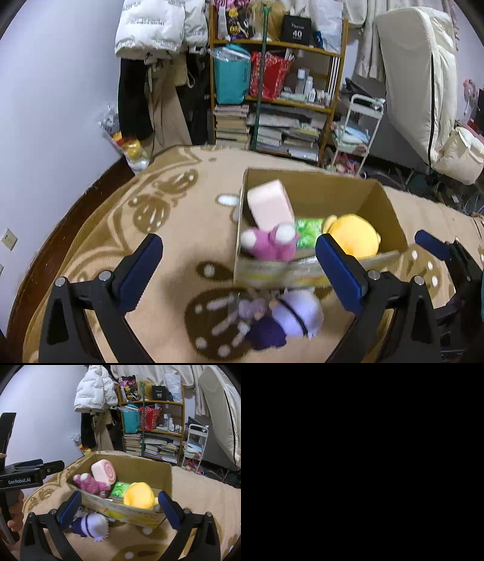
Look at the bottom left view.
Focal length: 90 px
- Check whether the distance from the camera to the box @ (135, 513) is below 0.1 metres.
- no
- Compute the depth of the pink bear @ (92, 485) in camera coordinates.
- That's 0.218 metres.
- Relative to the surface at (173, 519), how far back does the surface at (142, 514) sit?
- The gap is 0.086 metres.
